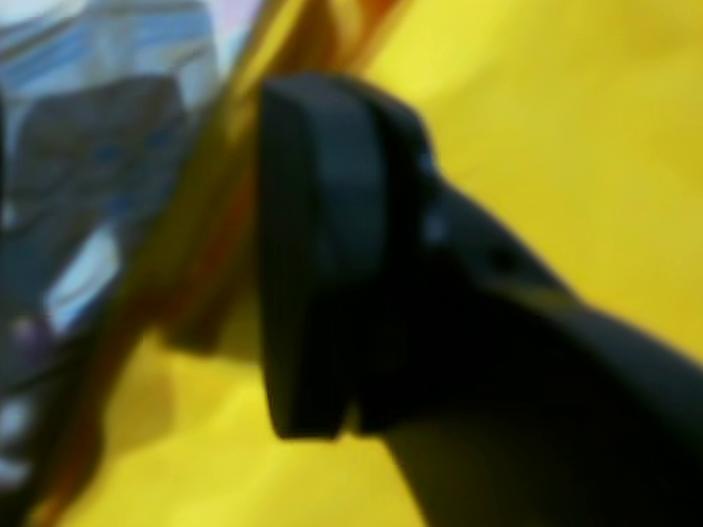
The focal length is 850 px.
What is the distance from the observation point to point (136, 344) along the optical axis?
0.135 metres

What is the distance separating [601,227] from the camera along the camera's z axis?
6.92 inches

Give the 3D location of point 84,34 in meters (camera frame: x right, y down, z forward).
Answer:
(-0.041, -0.035, 0.123)

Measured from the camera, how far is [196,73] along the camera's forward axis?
136 millimetres

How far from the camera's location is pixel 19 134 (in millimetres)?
122

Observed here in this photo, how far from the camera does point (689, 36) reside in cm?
17.7

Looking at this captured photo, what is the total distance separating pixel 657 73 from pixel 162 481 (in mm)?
118

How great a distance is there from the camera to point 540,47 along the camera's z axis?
0.512 feet

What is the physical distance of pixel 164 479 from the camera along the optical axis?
134mm

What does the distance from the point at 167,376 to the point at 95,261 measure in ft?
0.072

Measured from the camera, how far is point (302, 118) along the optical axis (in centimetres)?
9.2

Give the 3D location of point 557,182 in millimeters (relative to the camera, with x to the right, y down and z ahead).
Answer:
(36, -15, 166)

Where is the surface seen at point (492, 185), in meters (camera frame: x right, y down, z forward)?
(0.024, -0.014, 0.158)

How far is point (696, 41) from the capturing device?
0.586 ft

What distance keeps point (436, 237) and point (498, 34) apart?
0.074 m
